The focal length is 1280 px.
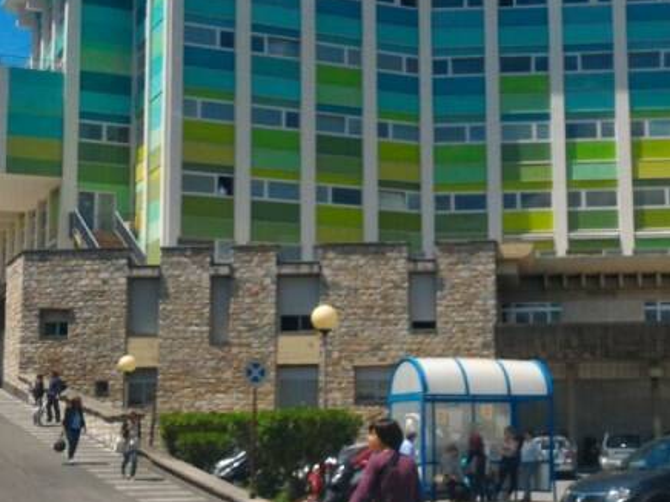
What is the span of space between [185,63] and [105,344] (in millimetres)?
13099

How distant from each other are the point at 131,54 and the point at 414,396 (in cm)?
3308

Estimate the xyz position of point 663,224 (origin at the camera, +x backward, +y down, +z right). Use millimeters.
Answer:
(-53690, -1114, 14039)

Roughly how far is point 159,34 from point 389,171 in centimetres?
1105

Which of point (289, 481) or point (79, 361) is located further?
point (79, 361)

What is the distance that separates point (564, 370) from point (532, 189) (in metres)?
12.6

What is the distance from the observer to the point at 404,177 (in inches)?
2158

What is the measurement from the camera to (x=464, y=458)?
2654 centimetres

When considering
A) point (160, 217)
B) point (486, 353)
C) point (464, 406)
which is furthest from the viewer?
point (160, 217)

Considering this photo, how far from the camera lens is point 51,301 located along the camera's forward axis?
44314mm

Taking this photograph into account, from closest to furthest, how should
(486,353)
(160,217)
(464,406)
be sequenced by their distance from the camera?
(464,406) → (486,353) → (160,217)

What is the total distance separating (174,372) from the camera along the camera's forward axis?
43.3 meters

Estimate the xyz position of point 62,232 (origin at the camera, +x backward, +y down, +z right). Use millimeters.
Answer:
(-53811, -772, -11161)

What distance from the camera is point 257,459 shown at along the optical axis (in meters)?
28.3

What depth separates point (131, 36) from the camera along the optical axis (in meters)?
55.6

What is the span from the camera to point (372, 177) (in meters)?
54.1

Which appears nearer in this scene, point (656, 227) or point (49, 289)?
point (49, 289)

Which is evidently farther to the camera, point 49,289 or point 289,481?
point 49,289

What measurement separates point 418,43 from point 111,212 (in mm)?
15143

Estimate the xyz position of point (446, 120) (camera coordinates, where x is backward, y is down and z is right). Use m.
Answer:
(-55.63, -5.73, 4.88)

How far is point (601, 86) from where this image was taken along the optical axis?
55.1m

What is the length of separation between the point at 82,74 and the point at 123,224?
22.4ft

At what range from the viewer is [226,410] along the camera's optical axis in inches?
1690
